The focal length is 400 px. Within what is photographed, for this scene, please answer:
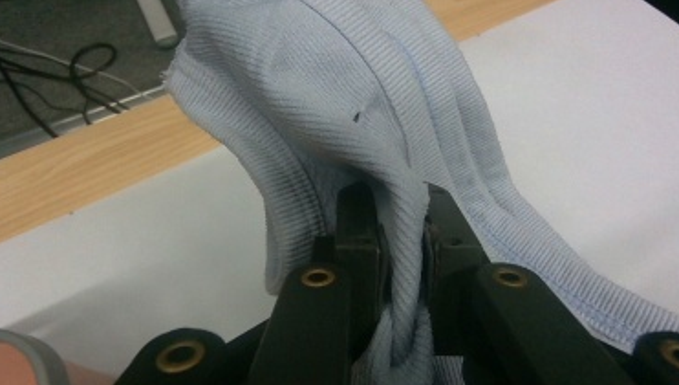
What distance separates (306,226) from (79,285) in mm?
244

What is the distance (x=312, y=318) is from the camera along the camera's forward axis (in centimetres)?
6.3

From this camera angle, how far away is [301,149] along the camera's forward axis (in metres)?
0.103

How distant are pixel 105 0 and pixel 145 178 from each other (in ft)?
4.576

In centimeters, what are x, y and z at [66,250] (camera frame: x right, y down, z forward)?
(-19.5, 4.1, 28.8)

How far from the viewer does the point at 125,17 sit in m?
1.343

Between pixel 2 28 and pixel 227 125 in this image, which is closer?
pixel 227 125

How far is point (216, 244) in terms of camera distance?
11.43 inches

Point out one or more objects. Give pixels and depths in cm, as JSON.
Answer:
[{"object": "garment", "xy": [359, 92], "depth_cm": 10.8}]

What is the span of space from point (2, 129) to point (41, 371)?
126.1cm

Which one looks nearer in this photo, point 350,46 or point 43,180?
point 350,46

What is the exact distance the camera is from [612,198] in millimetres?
309

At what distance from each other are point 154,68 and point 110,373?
118.1 centimetres

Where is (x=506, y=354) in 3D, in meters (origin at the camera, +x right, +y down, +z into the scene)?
(0.025, 0.025, 0.059)

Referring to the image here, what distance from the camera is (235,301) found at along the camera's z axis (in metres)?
0.270

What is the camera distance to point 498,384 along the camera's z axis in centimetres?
6.2

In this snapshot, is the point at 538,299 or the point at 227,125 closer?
the point at 538,299

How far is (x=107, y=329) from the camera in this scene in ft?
0.857
